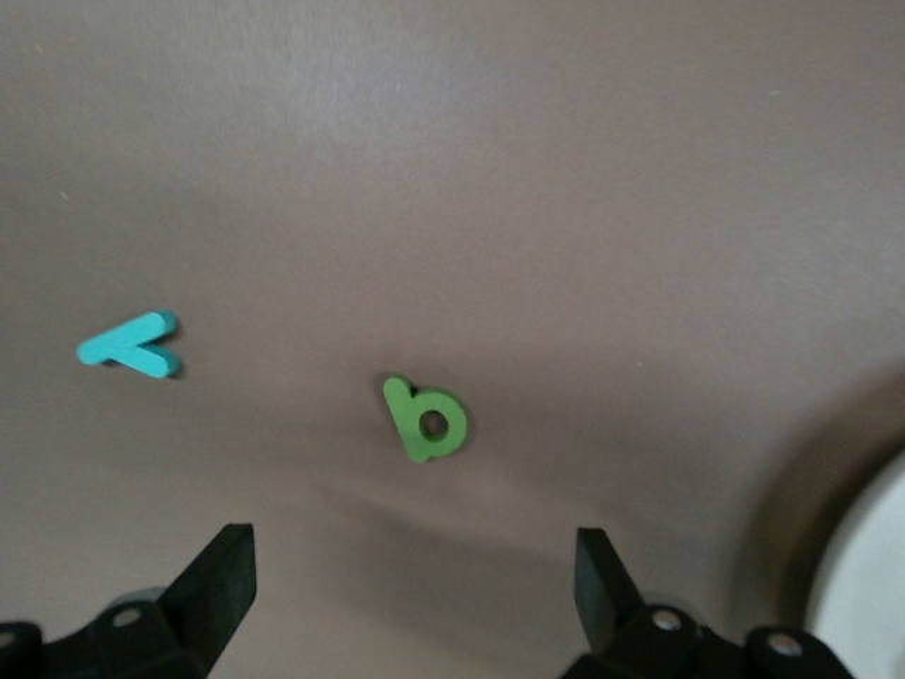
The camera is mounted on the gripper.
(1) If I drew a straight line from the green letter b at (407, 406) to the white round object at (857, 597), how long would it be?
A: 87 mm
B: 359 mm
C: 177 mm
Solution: C
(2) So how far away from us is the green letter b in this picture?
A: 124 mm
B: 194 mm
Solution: B
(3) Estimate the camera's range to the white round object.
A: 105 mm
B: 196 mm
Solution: B
